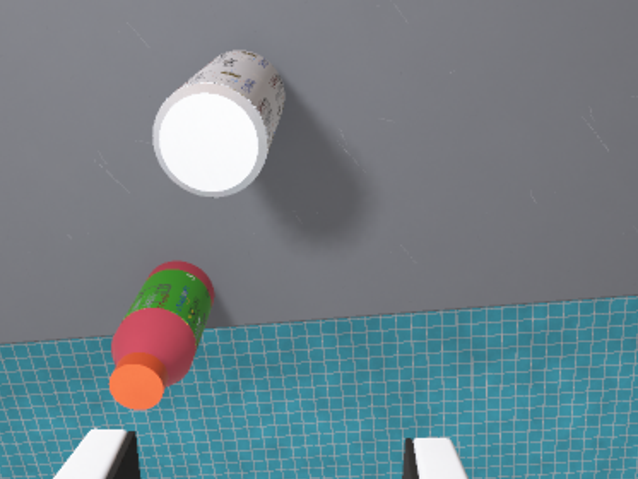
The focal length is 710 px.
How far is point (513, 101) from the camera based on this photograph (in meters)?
0.455

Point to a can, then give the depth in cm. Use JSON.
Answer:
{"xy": [219, 125], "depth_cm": 32.9}

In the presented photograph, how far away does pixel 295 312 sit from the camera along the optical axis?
1.673 feet

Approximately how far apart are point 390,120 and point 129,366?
221 mm

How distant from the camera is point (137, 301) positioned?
445 millimetres

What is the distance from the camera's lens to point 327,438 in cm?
156.7

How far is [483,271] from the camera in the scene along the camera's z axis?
0.496 m

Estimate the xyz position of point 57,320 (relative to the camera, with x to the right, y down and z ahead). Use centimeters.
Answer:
(-19.0, 5.9, 51.6)

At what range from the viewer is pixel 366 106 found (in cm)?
45.8

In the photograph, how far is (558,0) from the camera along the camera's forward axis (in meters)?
0.434

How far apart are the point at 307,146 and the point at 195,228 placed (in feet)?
0.311

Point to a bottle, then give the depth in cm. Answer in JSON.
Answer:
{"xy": [159, 334], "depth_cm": 41.0}

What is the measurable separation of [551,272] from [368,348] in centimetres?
101.0

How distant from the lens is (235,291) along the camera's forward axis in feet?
1.658

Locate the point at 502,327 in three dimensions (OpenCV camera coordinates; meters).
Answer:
(0.379, 0.183, 1.460)
